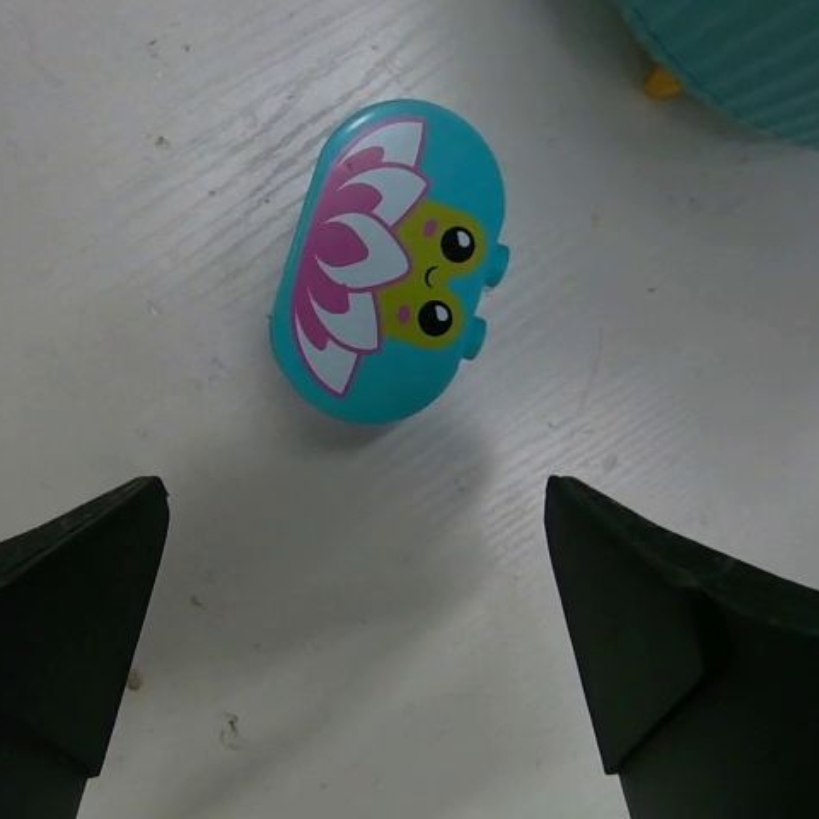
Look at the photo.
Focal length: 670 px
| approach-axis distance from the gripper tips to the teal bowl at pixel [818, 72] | 4 cm. |
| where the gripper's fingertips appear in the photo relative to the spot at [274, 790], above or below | Above. |
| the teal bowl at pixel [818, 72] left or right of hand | Right. |
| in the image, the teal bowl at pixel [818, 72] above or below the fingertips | Above. |
